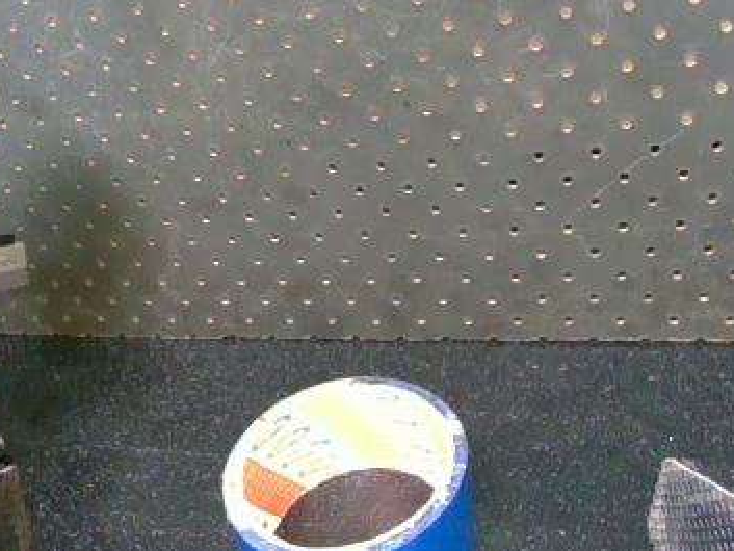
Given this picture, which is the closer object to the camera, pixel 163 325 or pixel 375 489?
pixel 375 489

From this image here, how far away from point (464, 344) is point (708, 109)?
0.547 ft

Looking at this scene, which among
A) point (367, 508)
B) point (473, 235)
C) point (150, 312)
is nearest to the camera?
point (367, 508)

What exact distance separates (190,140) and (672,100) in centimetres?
23.9

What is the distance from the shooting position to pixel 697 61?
0.970 ft

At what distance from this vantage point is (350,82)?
0.33m

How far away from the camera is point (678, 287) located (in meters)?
0.34

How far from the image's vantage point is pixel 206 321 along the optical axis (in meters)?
0.42

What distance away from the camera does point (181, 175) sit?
0.38 m

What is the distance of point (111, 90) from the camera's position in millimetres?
362

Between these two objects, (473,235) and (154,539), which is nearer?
(154,539)

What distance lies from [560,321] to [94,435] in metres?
0.26

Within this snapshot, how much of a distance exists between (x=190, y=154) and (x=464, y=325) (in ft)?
0.58

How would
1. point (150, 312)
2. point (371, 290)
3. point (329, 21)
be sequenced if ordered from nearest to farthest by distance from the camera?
point (329, 21), point (371, 290), point (150, 312)

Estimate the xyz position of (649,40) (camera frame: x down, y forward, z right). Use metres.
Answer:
(-0.101, 0.296, 0.122)

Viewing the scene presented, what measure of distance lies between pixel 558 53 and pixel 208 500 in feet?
0.84

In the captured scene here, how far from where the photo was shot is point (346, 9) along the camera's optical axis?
12.48 inches

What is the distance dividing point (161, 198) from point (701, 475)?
34.2 centimetres

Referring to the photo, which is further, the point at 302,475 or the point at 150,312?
the point at 150,312

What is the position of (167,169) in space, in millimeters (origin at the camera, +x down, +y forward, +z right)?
(-59, 376, -112)

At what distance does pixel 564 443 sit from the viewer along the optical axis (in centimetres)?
31.0

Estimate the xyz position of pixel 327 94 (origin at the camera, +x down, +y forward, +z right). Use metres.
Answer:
(-0.090, 0.337, -0.020)

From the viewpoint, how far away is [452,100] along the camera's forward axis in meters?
0.33
